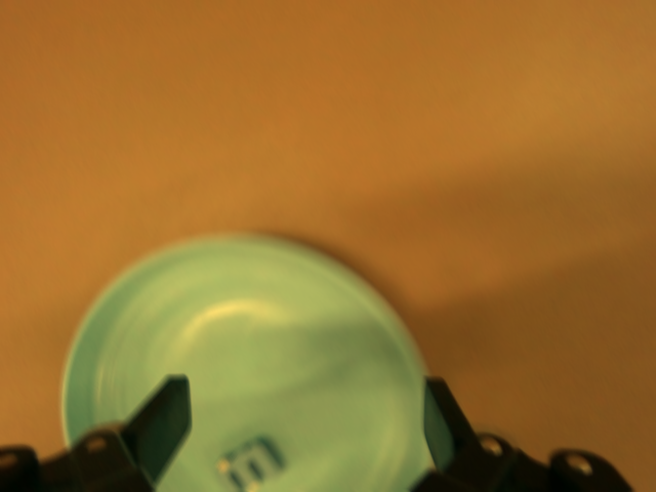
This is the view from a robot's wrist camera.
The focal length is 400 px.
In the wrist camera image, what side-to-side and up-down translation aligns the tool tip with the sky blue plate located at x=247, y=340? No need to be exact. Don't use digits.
Left: thirty-seven millimetres, then up: seven millimetres.

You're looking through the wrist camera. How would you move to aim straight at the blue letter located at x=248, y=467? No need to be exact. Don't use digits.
Left: thirty-six millimetres, then down: sixty-five millimetres.

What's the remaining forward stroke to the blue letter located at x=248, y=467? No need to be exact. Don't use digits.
Fifty-three millimetres.

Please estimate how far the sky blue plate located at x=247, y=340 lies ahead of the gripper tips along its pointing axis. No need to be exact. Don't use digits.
Fifty-nine millimetres.

